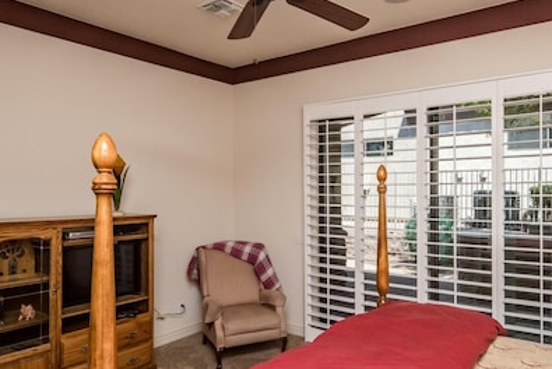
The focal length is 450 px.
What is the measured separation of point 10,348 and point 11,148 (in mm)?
1409

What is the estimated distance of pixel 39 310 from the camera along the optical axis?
3028 mm

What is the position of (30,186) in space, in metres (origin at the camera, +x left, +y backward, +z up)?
(1.81, -3.50, -0.03)

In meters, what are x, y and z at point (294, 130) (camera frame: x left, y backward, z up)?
(-0.19, -4.58, 0.53)

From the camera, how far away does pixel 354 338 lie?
79.2 inches

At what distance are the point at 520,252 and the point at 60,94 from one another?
3.65 meters

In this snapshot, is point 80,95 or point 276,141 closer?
point 80,95

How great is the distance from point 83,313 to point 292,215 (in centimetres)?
209

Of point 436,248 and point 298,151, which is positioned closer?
point 436,248

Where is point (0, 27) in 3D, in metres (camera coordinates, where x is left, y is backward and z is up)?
(1.91, -3.41, 1.08)

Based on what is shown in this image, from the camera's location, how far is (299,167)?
450 centimetres

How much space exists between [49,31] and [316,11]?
2.34 metres

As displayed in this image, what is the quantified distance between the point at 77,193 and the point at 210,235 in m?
1.45

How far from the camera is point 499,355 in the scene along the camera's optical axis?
1996 mm

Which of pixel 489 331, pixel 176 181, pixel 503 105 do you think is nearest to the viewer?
pixel 489 331

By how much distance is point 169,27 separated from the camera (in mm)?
3896

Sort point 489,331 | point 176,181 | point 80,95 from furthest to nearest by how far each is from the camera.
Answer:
point 176,181, point 80,95, point 489,331

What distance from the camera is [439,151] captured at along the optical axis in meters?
3.52

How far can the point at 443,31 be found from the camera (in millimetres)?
3605

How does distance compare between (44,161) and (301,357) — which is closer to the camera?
(301,357)

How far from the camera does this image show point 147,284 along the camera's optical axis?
3.67 m

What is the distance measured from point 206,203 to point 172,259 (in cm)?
70

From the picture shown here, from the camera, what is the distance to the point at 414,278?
141 inches
